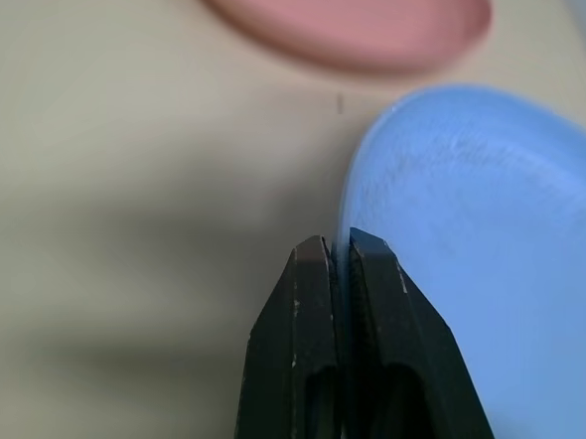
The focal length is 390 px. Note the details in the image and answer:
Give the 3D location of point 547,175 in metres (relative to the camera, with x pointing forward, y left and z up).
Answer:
(0.182, -0.119, 0.021)

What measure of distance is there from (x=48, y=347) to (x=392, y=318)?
0.320 ft

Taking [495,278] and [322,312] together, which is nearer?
[322,312]

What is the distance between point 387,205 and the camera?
0.436ft

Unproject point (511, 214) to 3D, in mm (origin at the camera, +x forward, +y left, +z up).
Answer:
(162, -90, 2)

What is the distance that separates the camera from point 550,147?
0.593 feet

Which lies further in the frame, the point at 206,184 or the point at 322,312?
the point at 206,184

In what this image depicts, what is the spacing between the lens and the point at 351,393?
6.8 cm

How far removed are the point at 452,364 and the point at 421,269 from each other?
69 millimetres

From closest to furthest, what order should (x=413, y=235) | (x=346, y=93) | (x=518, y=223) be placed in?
(x=413, y=235)
(x=518, y=223)
(x=346, y=93)

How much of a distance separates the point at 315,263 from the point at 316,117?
123 millimetres

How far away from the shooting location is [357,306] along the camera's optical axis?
7.2 centimetres

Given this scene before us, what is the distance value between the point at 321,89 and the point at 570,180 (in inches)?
5.00

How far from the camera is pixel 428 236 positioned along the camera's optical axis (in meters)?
0.14

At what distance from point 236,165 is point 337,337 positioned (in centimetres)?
10.9

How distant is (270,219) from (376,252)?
74 mm

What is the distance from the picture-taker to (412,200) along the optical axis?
0.457 ft

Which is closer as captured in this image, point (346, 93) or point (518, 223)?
point (518, 223)

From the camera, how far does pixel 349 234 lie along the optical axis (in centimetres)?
8.9

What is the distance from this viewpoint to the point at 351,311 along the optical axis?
0.07 m

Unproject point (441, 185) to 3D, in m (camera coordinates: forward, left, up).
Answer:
(0.150, -0.057, 0.013)

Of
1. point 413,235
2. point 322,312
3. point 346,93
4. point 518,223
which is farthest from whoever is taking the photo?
point 346,93

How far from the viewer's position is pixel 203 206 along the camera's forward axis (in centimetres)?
14.5
